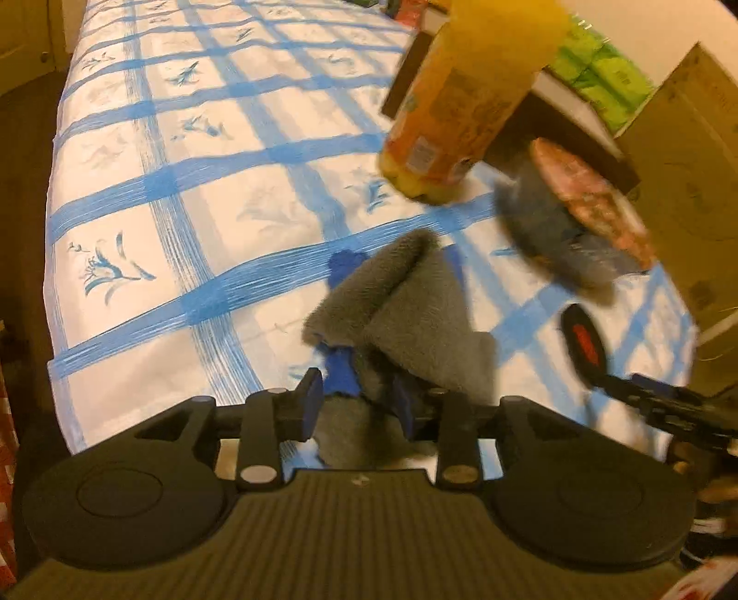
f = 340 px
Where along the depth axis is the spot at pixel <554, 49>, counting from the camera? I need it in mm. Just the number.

177

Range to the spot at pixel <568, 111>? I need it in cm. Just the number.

48.7

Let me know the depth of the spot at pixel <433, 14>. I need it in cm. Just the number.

41.1

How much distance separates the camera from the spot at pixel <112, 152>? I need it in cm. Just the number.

22.3

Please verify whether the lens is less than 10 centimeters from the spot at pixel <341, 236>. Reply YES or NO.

NO

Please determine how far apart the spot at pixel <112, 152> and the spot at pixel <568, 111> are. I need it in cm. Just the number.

69.1

